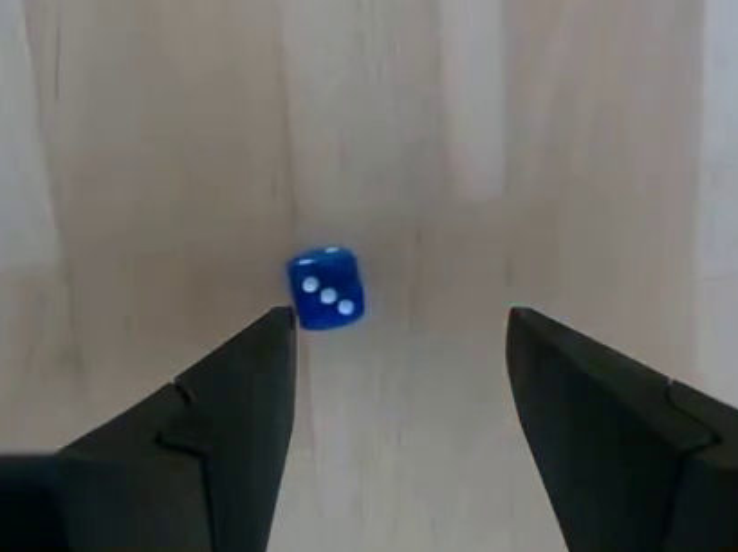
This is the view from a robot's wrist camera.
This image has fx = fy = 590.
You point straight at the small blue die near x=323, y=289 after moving 0.7 in left and 0.1 in up.
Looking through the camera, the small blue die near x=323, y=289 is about 4.7 in away.
